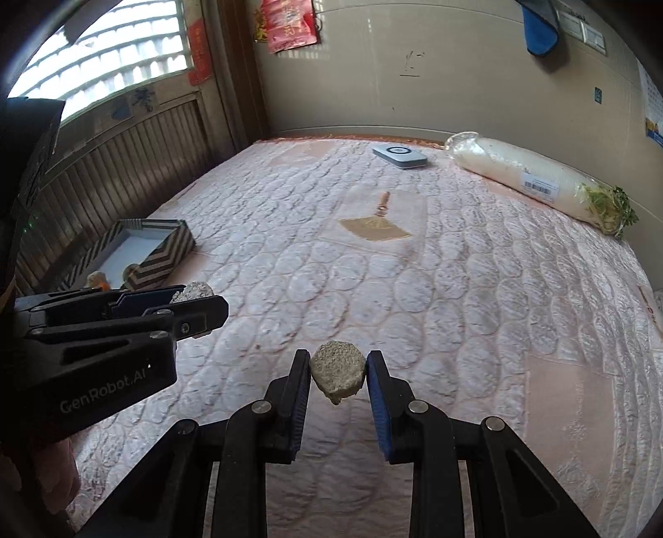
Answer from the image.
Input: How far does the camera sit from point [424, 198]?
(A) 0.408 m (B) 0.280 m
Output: (B)
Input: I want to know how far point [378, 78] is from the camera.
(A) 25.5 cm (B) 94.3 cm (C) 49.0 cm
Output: (C)
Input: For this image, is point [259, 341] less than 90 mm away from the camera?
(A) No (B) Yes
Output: (A)
